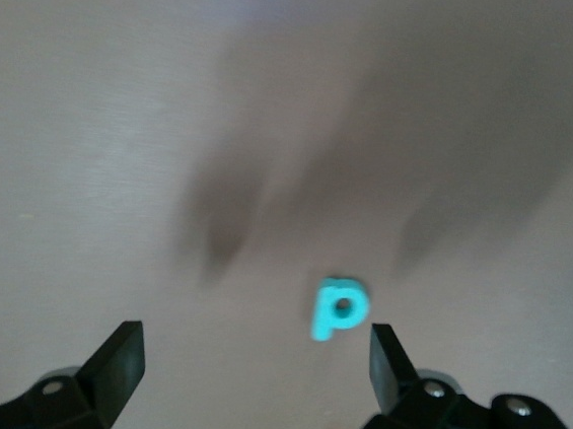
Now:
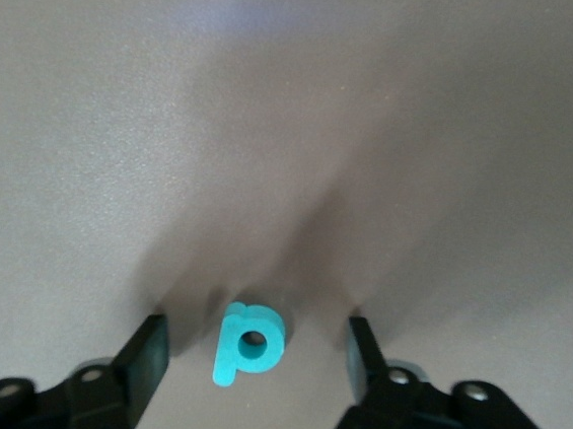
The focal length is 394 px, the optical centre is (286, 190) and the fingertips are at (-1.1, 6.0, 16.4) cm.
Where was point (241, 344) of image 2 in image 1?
[334, 308]
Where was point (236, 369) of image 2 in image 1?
[331, 327]
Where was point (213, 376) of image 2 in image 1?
[311, 334]
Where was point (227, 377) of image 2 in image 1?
[324, 334]
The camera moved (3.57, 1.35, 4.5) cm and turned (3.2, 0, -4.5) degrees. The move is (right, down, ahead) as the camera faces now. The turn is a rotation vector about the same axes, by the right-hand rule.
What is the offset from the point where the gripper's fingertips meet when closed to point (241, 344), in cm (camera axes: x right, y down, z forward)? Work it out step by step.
Same point in image 1: (334, 308)
Lens distortion: small
Without the rotation = (334, 308) rotated by (-3.2, 0, 4.5) degrees = (324, 336)
Shift in x = 324 - 241 = 83 px
Pixels from centre = 324 - 286 = 38 px
Depth = (focal length * move right - pixels from centre * move ahead) / shift = (394 * 3.57 - 38 * 4.5) / 83 = (1406.58 - 171) / 83 = 1235.58 / 83 = 14.9 cm
Right of the camera = (x - centre x) * depth / focal length = (241 - 286) * 14.9 / 394 = -1.7 cm
Down from the camera = (y - centre y) * depth / focal length = (344 - 190) * 14.9 / 394 = 5.8 cm
Offset = (right, down, depth) - fingertips = (-1.7, 5.8, 14.9) - (-1.1, 6.0, 16.4) = (-0.6, -0.2, -1.5) cm
Between the fingers? yes
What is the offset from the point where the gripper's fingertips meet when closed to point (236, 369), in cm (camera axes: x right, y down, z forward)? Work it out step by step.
Same point in image 1: (331, 327)
Lens distortion: small
Without the rotation = (331, 327) rotated by (-3.2, 0, 4.5) degrees = (320, 355)
Shift in x = 320 - 236 = 84 px
Pixels from centre = 320 - 286 = 34 px
Depth = (focal length * move right - pixels from centre * move ahead) / shift = (394 * 3.57 - 34 * 4.5) / 84 = (1406.58 - 153) / 84 = 1253.58 / 84 = 14.9 cm
Right of the camera = (x - centre x) * depth / focal length = (236 - 286) * 14.9 / 394 = -1.9 cm
Down from the camera = (y - centre y) * depth / focal length = (369 - 190) * 14.9 / 394 = 6.8 cm
Offset = (right, down, depth) - fingertips = (-1.9, 6.8, 14.9) - (-1.1, 6.0, 16.4) = (-0.8, 0.8, -1.5) cm
Between the fingers? yes
